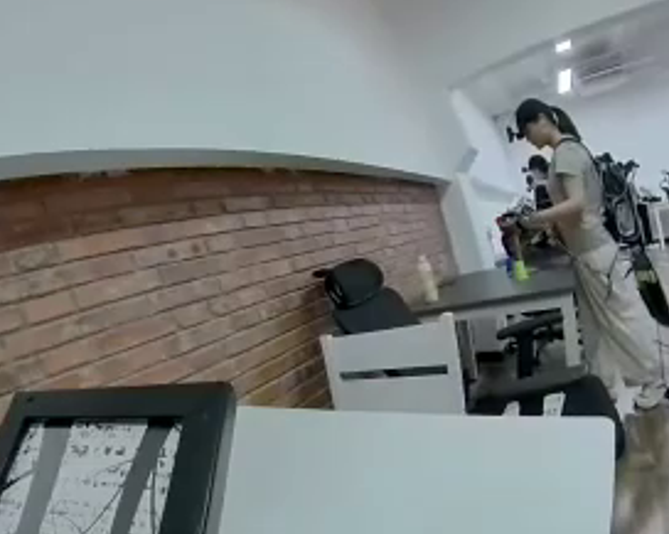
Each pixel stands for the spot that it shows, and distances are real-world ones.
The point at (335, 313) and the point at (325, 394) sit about 33.6 cm from each other.
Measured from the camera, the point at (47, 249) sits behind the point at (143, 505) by 56.6 cm.
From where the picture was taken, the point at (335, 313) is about 118.7 cm away.
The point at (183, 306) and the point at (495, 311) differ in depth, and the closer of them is the point at (183, 306).
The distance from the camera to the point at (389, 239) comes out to 212.9 cm.
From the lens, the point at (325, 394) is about 132.2 cm away.
